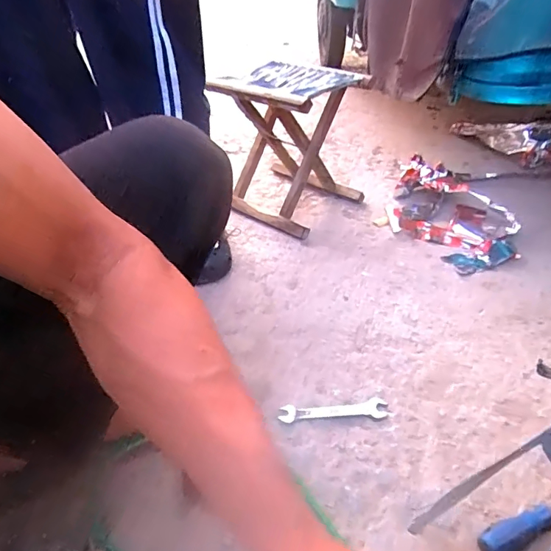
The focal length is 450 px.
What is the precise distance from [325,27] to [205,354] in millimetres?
2470

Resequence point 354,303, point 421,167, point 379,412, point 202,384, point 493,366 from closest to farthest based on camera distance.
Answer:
point 202,384
point 379,412
point 493,366
point 354,303
point 421,167

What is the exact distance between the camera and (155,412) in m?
0.28

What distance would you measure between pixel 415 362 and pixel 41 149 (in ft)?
2.05

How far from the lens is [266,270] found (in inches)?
37.60

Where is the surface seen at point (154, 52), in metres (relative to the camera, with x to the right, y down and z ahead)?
(-0.199, -0.365, 0.745)

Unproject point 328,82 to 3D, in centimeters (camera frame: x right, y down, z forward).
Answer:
(11.3, -40.9, 96.3)

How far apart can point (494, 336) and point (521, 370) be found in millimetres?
81

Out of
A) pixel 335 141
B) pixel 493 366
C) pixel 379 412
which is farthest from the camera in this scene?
pixel 335 141

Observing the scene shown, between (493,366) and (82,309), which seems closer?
(82,309)

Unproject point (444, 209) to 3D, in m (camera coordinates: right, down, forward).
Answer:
(0.423, -0.165, 1.137)

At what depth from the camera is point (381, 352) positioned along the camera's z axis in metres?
0.75

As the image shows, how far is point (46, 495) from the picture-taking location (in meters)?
0.56

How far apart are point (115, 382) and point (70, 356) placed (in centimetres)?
40.9

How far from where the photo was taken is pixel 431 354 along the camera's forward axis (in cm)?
74.4

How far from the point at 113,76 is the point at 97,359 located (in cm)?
63.1

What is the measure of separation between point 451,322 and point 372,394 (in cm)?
22.3

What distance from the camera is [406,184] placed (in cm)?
116.8

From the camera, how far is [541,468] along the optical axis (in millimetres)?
593

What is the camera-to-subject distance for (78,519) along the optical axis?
0.55 meters

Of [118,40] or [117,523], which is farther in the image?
[118,40]

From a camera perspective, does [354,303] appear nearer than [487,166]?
Yes

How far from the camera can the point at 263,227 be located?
1.08m
